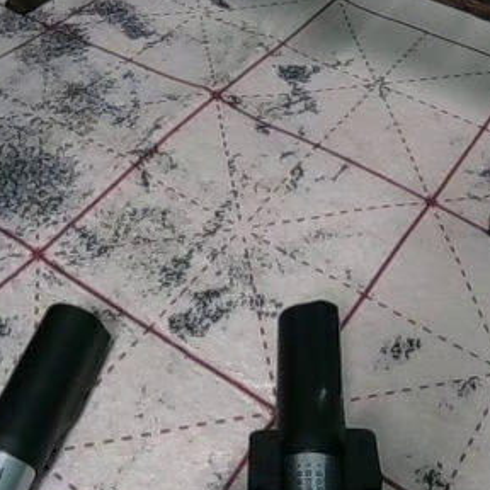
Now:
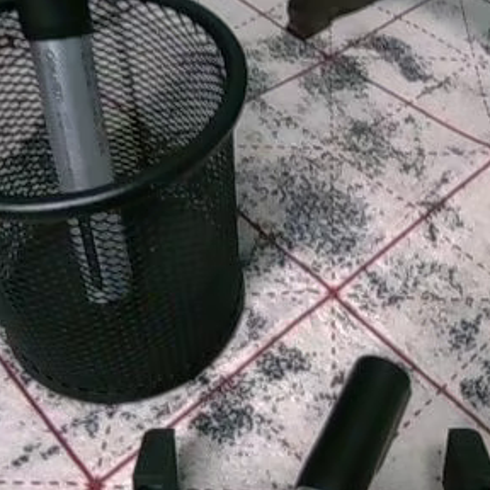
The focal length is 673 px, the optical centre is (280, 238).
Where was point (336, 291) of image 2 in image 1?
[41, 252]
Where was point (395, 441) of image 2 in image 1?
[97, 388]
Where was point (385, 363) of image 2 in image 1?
[75, 311]
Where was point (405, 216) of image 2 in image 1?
[115, 167]
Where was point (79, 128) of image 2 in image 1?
out of view
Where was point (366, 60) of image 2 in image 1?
[89, 25]
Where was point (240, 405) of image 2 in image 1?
out of view
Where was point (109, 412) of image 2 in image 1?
out of view
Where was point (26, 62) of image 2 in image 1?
out of view
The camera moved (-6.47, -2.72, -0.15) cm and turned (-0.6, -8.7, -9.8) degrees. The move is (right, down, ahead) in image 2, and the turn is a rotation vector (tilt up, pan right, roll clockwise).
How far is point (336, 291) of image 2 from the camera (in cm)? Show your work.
Same point in image 1: (41, 252)
Lens distortion: small
Without the rotation = (41, 252) rotated by (0.6, 8.7, 9.8) degrees = (152, 214)
Parallax in x = 152 - 336 = -184 px
Pixels from centre = 152 - 280 = -128 px
Depth = (focal length × move right - pixels from centre × move ahead) / parallax = (673 × (-6.47) - (-128) × (-0.15)) / (-184) = (-4354.31 - 19.2) / (-184) = -4373.51 / (-184) = 23.8 cm
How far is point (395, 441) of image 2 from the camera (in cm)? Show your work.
Same point in image 1: (97, 388)
Lens distortion: small
Without the rotation = (97, 388) rotated by (0.6, 8.7, 9.8) degrees = (182, 352)
Parallax in x = 182 - 395 = -213 px
Pixels from centre = 182 - 280 = -98 px
Depth = (focal length × move right - pixels from centre × move ahead) / parallax = (673 × (-6.47) - (-98) × (-0.15)) / (-213) = (-4354.31 - 14.7) / (-213) = -4369.01 / (-213) = 20.5 cm
